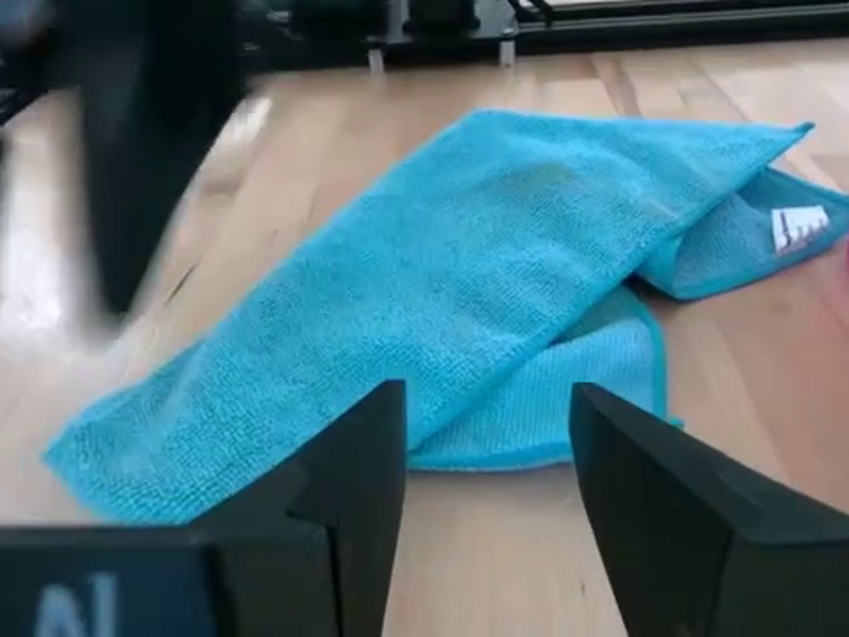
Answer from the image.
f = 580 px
Estimate how much forward motion is left before the fingertips draw level with the small white tag seen at x=800, y=225.
0.161 m
lateral/vertical alignment correction for the small white tag seen at x=800, y=225
right by 0.150 m, then up by 0.005 m
